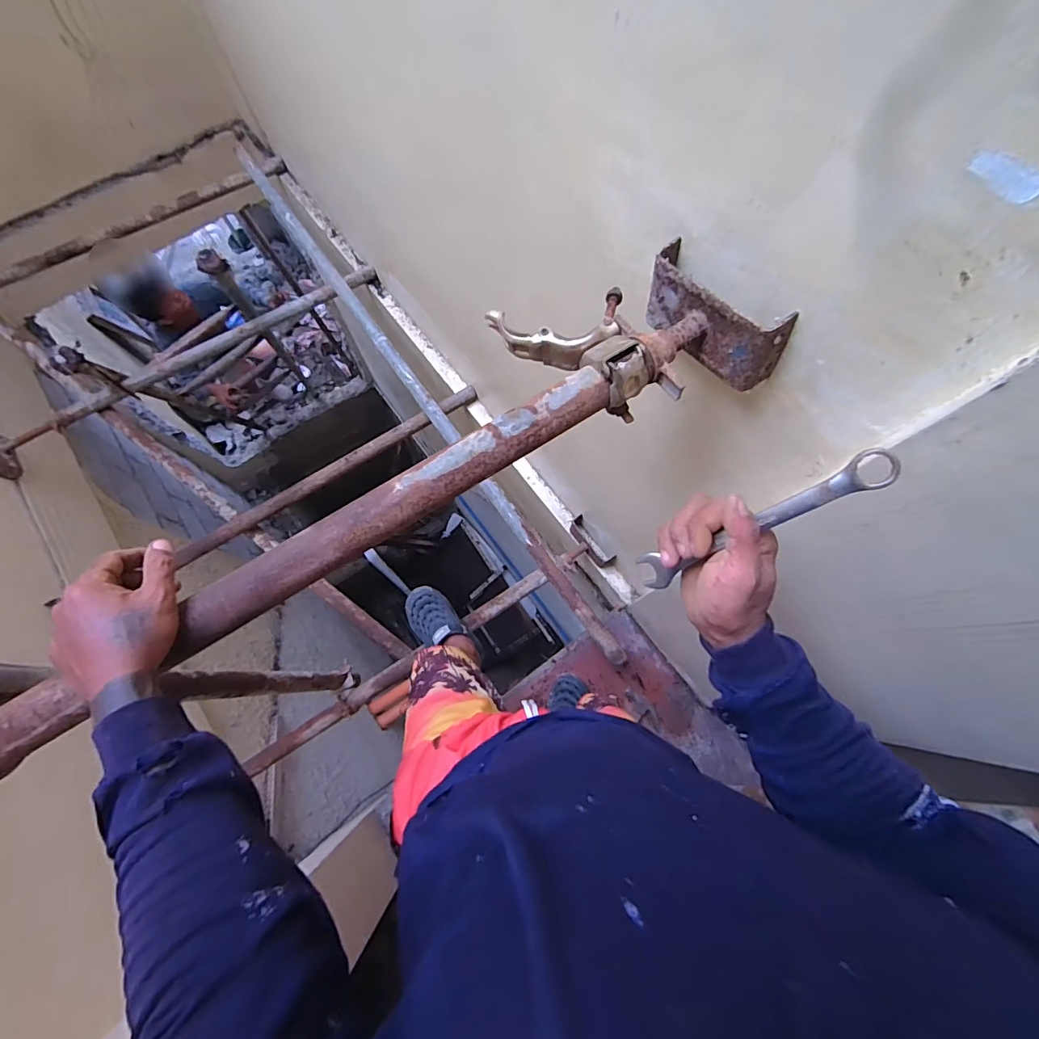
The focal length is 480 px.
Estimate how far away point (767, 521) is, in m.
0.360
